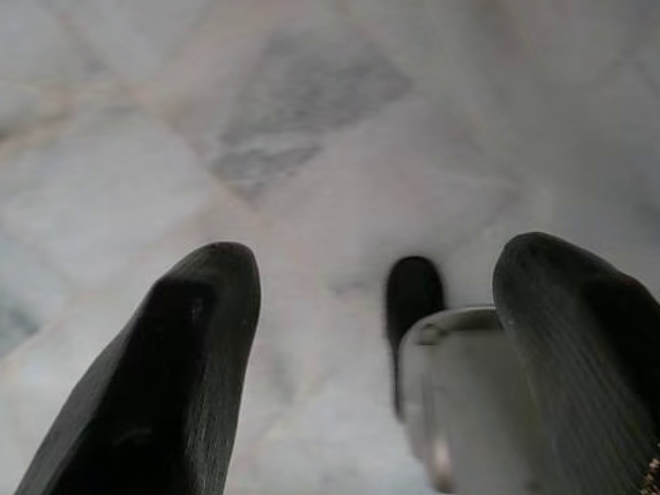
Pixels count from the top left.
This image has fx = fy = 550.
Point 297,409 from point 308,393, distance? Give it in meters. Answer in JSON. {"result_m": 0.024}
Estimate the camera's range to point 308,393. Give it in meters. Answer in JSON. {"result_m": 0.677}
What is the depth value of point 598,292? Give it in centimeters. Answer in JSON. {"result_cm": 7.3}
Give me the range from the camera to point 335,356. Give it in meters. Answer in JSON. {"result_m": 0.671}
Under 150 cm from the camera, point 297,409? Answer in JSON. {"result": true}
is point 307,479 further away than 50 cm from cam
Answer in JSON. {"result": true}
